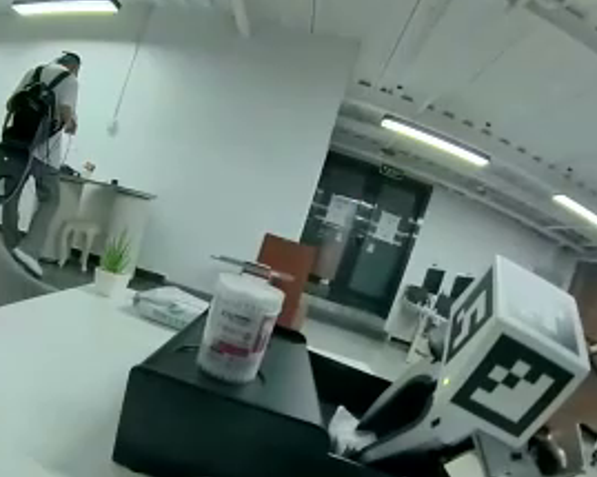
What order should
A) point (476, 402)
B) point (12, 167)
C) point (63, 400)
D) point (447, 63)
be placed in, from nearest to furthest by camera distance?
point (476, 402) → point (63, 400) → point (12, 167) → point (447, 63)

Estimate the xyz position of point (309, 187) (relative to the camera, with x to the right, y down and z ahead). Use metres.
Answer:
(0.102, -0.462, 3.092)

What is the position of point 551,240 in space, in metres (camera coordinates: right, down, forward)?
(3.811, -0.126, 4.617)

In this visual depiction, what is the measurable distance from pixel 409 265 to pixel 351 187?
1292 millimetres

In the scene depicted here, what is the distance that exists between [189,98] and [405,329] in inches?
152.77

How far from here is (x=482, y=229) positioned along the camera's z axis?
4550 millimetres

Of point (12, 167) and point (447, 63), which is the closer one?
point (12, 167)

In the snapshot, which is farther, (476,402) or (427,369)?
(427,369)

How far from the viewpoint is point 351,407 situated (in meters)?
0.411

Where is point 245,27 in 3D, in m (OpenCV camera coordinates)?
(-0.424, -1.910, 2.876)

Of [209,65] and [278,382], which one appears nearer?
[278,382]

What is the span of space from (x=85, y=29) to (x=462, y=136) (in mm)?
4157

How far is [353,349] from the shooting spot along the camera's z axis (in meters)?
3.860

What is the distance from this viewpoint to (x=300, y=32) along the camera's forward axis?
122.05 inches

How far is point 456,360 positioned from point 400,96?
4061mm

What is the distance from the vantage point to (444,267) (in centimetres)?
448.6

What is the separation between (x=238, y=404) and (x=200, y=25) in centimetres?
369.4

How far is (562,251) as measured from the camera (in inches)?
181.89

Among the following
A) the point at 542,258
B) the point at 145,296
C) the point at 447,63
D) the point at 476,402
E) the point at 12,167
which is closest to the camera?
the point at 476,402

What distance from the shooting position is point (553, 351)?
5.93 inches

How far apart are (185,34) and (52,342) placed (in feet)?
11.544

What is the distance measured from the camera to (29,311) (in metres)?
0.377

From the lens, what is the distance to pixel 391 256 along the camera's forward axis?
462.5 centimetres
